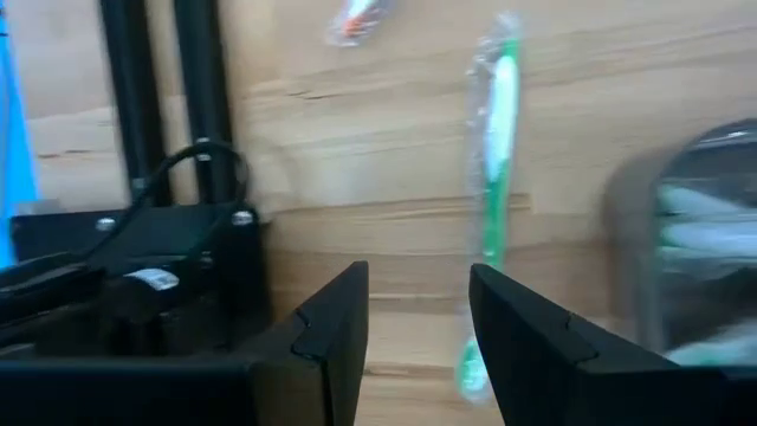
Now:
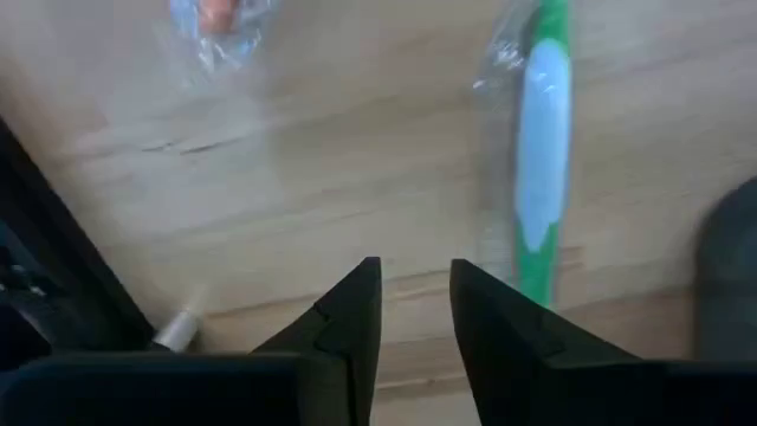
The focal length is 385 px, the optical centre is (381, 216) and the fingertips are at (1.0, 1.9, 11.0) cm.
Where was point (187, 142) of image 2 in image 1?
[311, 93]
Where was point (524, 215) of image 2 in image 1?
[489, 166]
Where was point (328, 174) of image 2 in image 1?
[378, 122]
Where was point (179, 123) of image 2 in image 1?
[312, 80]
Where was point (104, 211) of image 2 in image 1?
[254, 126]
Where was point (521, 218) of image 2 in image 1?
[487, 167]
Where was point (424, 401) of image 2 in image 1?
[412, 317]
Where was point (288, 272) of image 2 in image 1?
[341, 185]
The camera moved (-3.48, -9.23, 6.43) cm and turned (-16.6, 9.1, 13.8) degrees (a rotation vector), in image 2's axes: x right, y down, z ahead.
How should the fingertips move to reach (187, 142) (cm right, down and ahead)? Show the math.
In image 1: (311, 93)
Lens distortion: small
Corrected for the turn = (311, 93) rotated by (16.6, -9.1, -13.8) degrees = (181, -23)
Disparity in y = -23 − 142 = -165 px
Pixels from centre = -23 − 216 = -239 px
Depth = (focal length × move down − pixels from centre × move ahead) ÷ disparity = (385 × (-9.23) − (-239) × 6.43) ÷ (-165) = (-3553.55 − (-1536.77)) ÷ (-165) = -2016.78 ÷ (-165) = 12.2 cm
Right of the camera = (x − centre x) × depth ÷ focal length = (187 − 381) × 12.2 ÷ 385 = -6.1 cm
Down from the camera = (y − centre y) × depth ÷ focal length = (142 − 216) × 12.2 ÷ 385 = -2.3 cm
Offset = (right, down, depth) − fingertips = (-6.1, -2.3, 12.2) − (1.0, 1.9, 11.0) = (-7.1, -4.2, 1.2) cm
If I closed now, would that point be between the fingertips? no
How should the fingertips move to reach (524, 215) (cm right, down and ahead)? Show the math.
In image 1: (489, 166)
Lens distortion: small
Corrected for the turn = (489, 166) rotated by (16.6, -9.1, -13.8) degrees = (403, 30)
Disparity in y = 30 − 215 = -185 px
Pixels from centre = 30 − 216 = -186 px
Depth = (focal length × move down − pixels from centre × move ahead) ÷ disparity = (385 × (-9.23) − (-186) × 6.43) ÷ (-185) = (-3553.55 − (-1195.98)) ÷ (-185) = -2357.57 ÷ (-185) = 12.7 cm
Right of the camera = (x − centre x) × depth ÷ focal length = (524 − 381) × 12.7 ÷ 385 = 4.7 cm
Down from the camera = (y − centre y) × depth ÷ focal length = (215 − 216) × 12.7 ÷ 385 = 0.0 cm
Offset = (right, down, depth) − fingertips = (4.7, 0.0, 12.7) − (1.0, 1.9, 11.0) = (3.7, -1.9, 1.7) cm
If I closed now, would that point be between the fingertips? no
